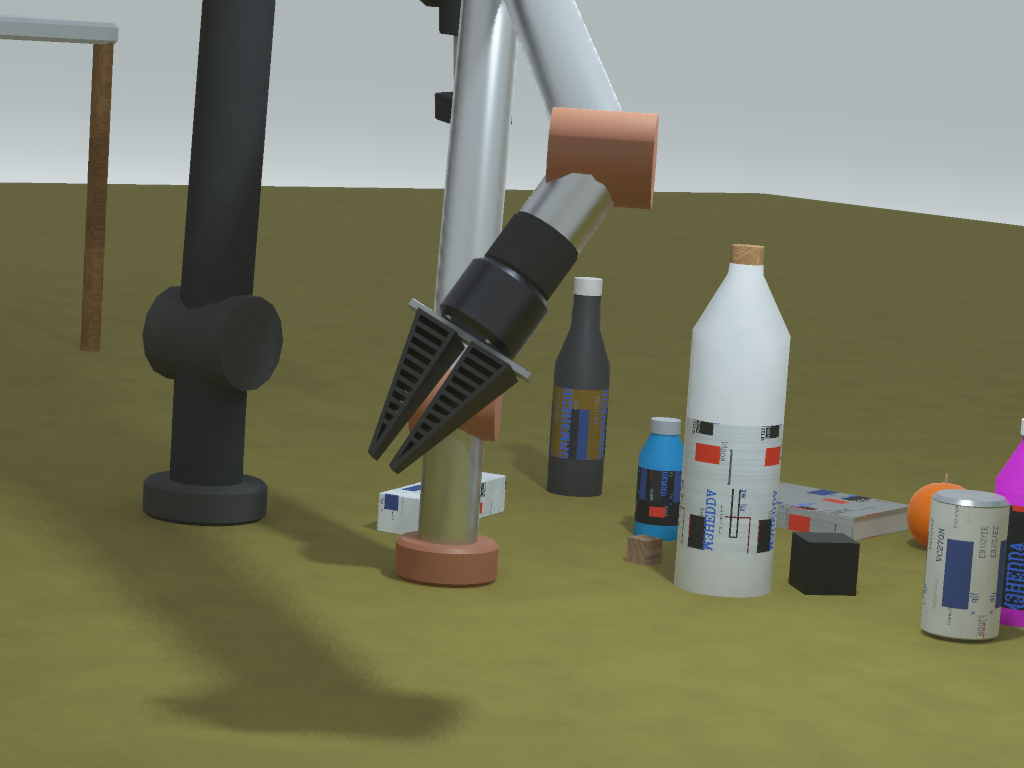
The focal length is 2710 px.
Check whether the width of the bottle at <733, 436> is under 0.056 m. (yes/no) No
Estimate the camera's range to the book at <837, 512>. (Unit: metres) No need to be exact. 2.7 m
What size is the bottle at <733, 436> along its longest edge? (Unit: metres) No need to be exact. 0.3 m
